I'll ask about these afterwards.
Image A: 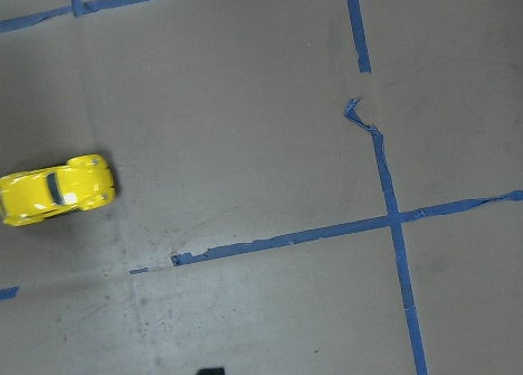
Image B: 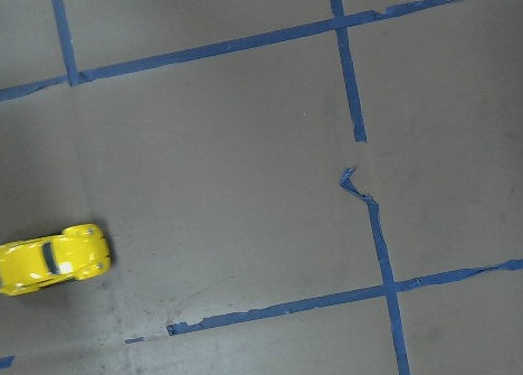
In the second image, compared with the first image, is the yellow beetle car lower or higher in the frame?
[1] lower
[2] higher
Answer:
1
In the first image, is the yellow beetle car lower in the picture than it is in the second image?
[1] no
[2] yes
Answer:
1
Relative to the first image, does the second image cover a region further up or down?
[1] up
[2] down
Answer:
1
